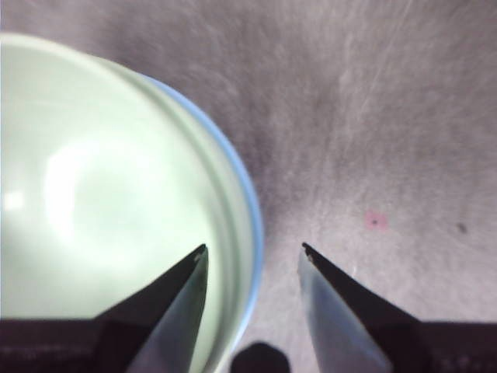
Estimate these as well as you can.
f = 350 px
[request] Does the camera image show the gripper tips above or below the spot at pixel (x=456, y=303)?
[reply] above
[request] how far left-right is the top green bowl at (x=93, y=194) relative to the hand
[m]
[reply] left by 0.084
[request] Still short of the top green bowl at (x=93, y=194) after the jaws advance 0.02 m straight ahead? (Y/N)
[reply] Y
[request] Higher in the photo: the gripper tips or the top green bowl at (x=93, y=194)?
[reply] the top green bowl at (x=93, y=194)
